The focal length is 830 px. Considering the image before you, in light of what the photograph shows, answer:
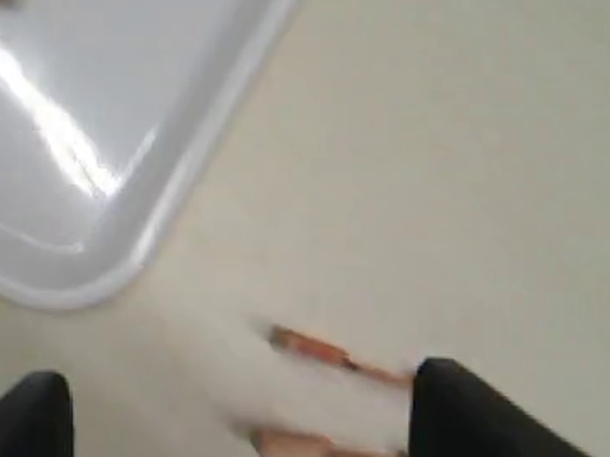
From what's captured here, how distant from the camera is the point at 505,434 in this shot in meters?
0.10

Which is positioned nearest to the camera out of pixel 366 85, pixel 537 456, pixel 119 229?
pixel 537 456

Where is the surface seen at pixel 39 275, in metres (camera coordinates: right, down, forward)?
(-0.086, 0.015, 0.263)

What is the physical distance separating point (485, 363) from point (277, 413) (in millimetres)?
75

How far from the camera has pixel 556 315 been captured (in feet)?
1.01

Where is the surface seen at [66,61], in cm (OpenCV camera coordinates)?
(-7.9, -5.6, 27.3)

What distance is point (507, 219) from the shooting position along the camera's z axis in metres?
0.30

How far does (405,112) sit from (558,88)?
0.189ft

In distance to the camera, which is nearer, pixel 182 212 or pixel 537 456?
pixel 537 456

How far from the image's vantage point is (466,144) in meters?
0.30

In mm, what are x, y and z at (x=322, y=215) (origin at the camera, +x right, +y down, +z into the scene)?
(6, -4, 290)

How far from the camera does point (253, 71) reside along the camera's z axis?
0.28 metres

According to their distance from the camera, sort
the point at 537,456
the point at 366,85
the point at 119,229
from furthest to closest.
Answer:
the point at 366,85 > the point at 119,229 > the point at 537,456

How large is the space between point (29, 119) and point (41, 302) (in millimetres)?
61

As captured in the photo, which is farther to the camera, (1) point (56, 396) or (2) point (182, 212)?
(2) point (182, 212)

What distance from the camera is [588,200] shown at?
0.31m

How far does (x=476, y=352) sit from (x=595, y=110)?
9.8 centimetres

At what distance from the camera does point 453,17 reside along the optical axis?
12.08 inches

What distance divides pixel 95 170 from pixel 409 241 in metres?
0.11

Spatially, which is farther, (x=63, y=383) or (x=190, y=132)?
(x=190, y=132)

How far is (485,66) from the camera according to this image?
308 millimetres

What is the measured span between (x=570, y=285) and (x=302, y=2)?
0.14m

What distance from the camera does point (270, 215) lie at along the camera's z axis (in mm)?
285
